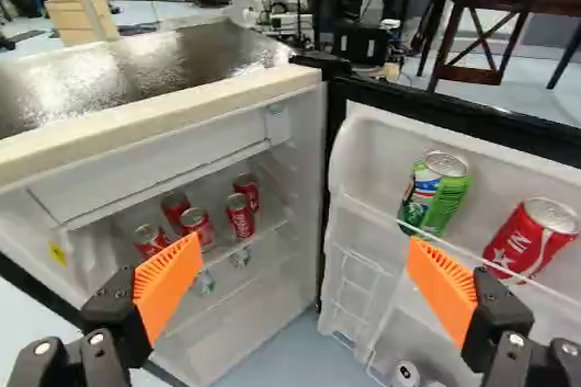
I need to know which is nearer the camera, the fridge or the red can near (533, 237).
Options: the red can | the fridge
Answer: the red can
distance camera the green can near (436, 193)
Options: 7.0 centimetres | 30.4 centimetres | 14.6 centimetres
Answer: 30.4 centimetres
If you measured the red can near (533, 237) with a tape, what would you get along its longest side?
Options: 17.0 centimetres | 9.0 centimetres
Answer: 9.0 centimetres
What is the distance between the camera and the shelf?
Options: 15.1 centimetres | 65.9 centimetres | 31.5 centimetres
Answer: 65.9 centimetres
